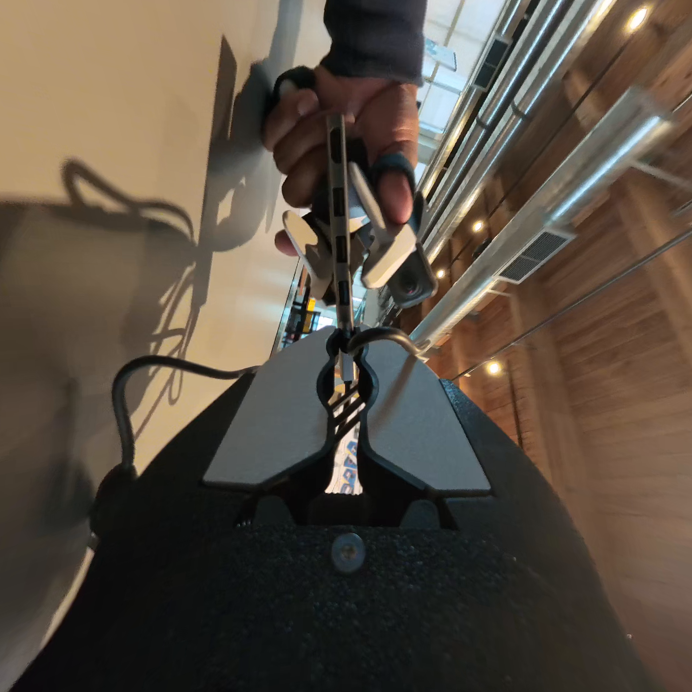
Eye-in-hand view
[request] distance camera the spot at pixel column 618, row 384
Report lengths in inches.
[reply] 96.9
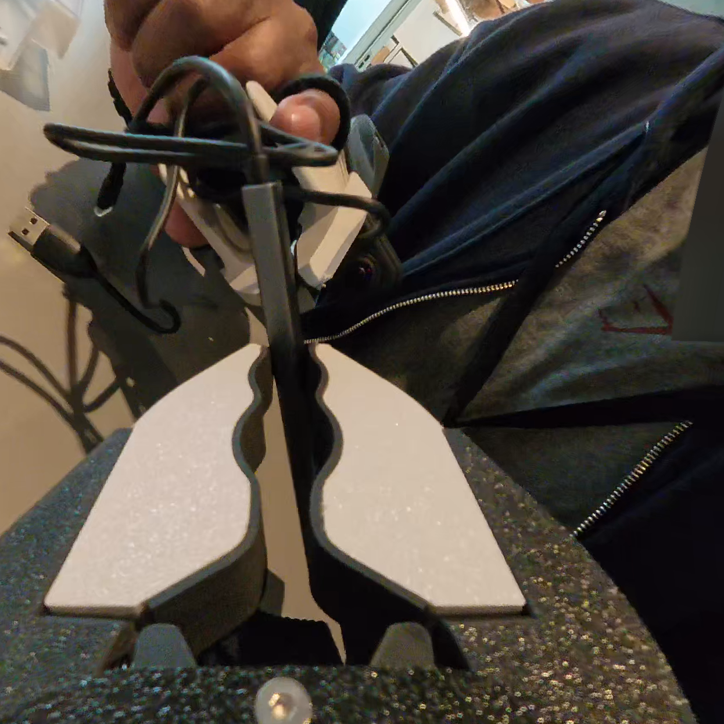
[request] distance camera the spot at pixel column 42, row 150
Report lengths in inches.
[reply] 9.4
